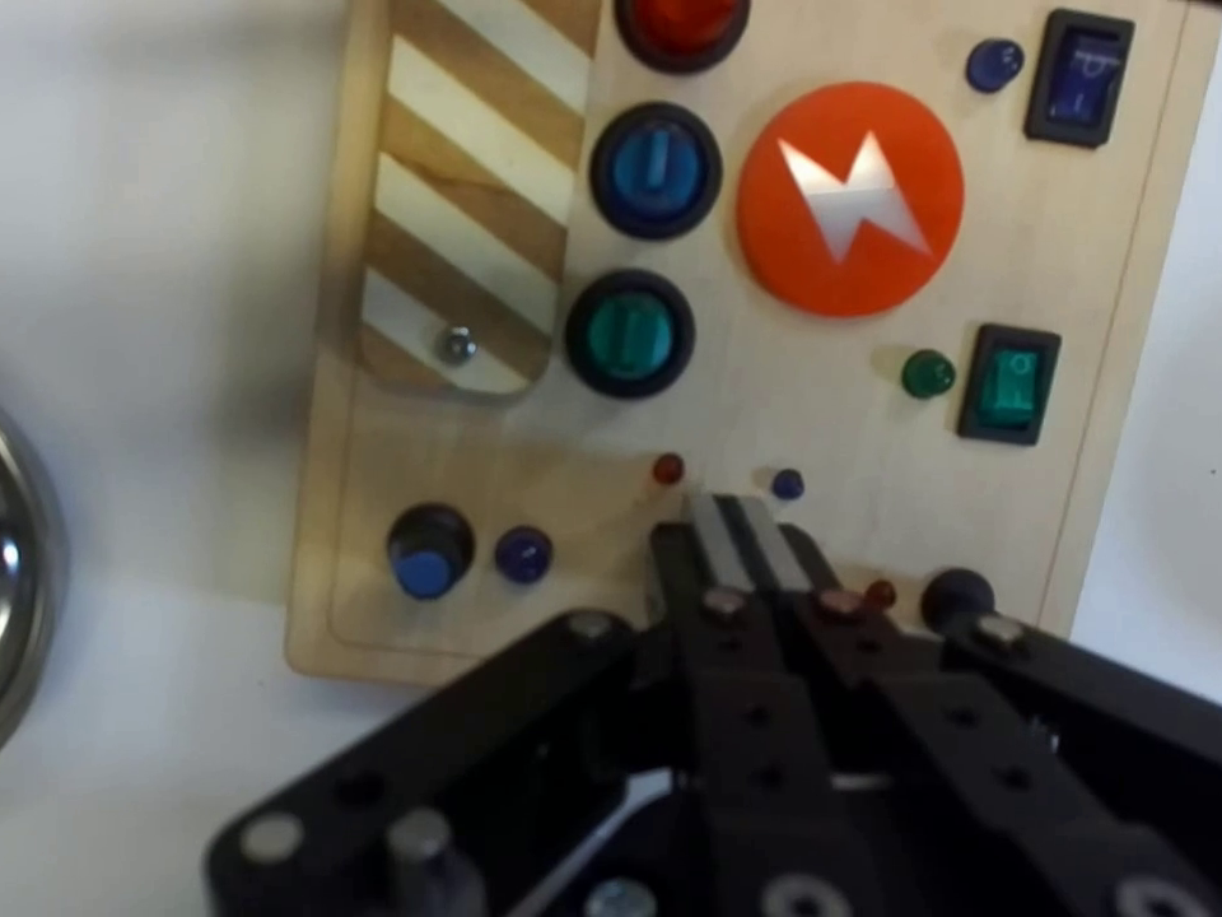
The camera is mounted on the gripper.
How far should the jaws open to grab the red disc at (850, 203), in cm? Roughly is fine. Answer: Around 4 cm
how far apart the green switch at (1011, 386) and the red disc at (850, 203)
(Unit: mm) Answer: Around 45 mm
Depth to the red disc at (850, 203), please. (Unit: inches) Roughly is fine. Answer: Around 6 in
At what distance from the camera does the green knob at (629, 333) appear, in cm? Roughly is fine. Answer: Around 16 cm
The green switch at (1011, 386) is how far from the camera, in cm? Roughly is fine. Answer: Around 17 cm
